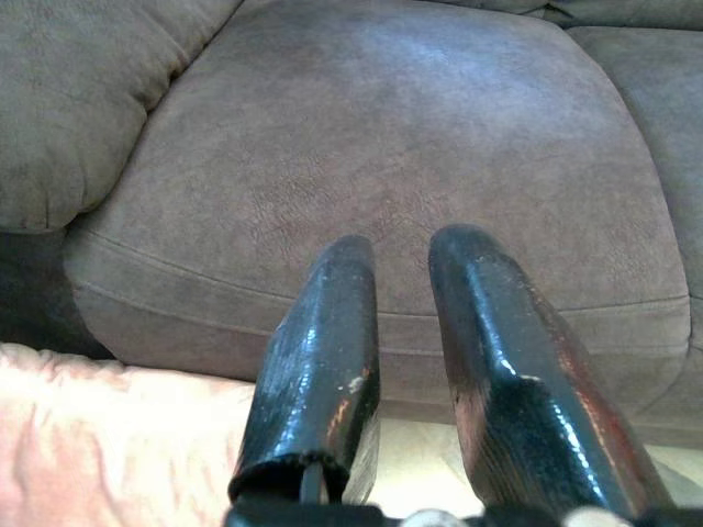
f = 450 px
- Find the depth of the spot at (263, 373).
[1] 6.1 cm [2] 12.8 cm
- 1
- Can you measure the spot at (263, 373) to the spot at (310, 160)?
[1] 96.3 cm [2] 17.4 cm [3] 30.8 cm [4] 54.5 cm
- 3
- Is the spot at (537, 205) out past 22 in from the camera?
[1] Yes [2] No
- 2
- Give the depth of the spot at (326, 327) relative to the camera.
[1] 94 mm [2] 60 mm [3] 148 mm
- 2
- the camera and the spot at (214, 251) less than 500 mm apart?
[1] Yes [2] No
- 1
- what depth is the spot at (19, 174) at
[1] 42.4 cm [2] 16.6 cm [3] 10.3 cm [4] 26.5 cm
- 4
